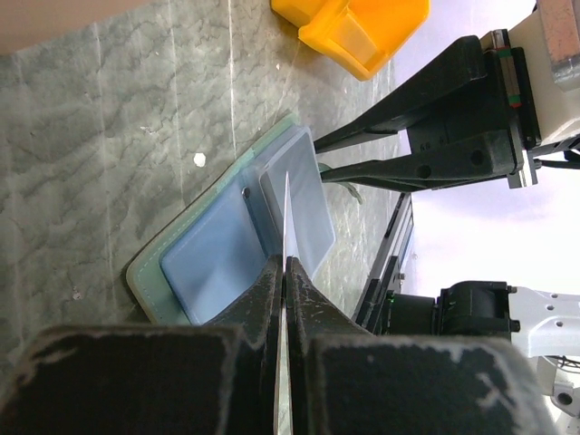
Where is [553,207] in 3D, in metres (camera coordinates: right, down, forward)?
(0.445, -0.020, 0.592)

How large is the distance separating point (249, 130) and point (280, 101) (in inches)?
1.68

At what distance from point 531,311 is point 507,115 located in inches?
11.19

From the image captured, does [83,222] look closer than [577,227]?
Yes

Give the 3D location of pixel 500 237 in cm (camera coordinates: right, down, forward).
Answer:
(39.4, 3.4, 65.5)

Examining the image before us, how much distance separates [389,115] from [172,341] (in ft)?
0.68

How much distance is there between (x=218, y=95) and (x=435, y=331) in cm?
37.6

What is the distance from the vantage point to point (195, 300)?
0.15 m

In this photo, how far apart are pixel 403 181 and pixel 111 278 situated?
17.7cm

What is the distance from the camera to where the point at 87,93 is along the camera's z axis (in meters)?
0.11

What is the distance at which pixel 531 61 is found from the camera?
0.17 m

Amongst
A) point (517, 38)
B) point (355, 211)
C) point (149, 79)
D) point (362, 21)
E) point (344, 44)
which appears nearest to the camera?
point (149, 79)

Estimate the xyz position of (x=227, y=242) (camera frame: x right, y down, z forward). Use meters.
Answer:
(-0.029, 0.011, 0.167)

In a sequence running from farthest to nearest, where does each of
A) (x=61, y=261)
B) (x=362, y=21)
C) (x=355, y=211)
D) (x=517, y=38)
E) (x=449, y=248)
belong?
(x=449, y=248), (x=355, y=211), (x=362, y=21), (x=517, y=38), (x=61, y=261)

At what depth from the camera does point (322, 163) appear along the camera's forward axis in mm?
265

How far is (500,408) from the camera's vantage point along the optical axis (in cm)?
3.6

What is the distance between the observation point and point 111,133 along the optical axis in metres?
0.12

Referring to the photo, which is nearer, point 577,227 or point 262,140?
point 262,140

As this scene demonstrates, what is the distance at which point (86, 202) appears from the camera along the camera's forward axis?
0.11 metres

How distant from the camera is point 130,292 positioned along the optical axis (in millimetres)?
129

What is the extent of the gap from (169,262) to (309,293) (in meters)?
0.06

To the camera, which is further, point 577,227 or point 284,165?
point 577,227

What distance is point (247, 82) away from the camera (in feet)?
0.63
